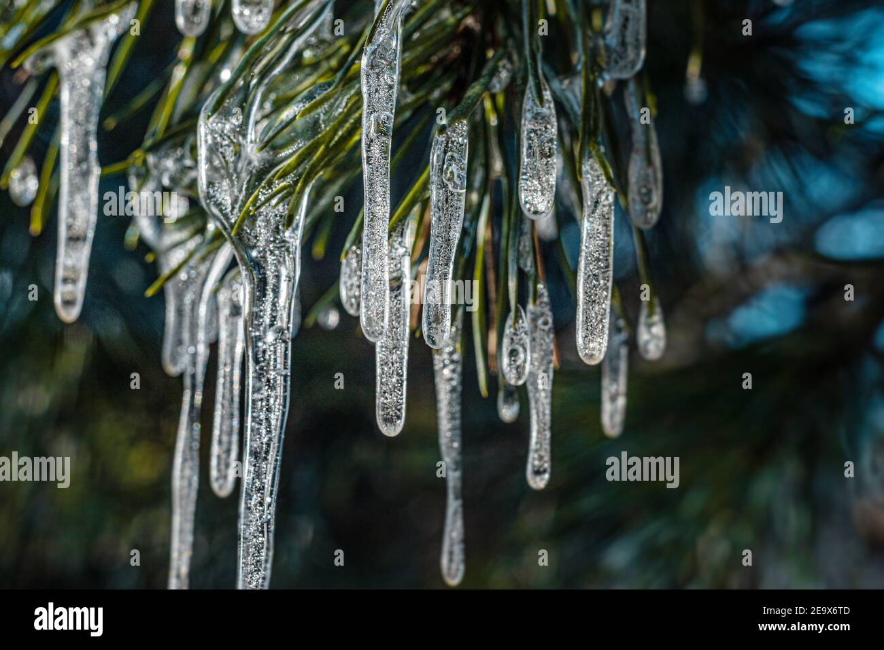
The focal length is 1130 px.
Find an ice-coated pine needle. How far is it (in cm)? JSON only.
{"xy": [451, 449], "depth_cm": 23.0}
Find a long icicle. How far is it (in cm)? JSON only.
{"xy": [190, 423], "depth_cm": 21.4}
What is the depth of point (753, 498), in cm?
28.9
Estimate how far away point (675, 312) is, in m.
0.324
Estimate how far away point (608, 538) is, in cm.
31.6
